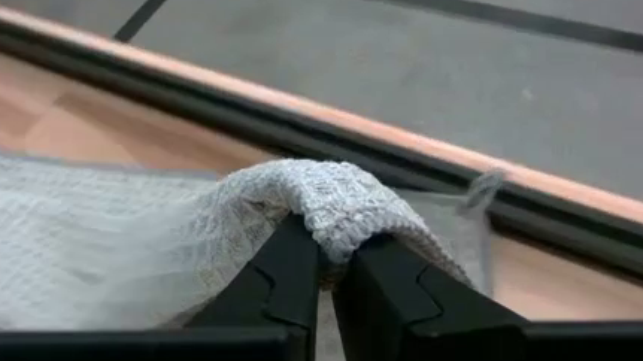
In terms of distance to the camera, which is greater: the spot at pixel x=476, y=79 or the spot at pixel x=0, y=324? The spot at pixel x=476, y=79 is farther.
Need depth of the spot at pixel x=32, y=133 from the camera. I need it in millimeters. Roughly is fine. 298 millimetres or so.
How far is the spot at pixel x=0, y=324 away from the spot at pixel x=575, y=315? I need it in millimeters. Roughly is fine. 255 millimetres
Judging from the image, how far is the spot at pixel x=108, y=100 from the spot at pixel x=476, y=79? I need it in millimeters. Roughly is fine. Close to 1240 millimetres.
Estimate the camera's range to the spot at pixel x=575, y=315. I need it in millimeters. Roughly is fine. 220 millimetres, roughly.
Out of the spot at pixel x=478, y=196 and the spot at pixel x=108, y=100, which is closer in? The spot at pixel x=478, y=196 is closer.
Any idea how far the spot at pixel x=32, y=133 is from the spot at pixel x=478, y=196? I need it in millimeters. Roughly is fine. Straight line: 270 millimetres.
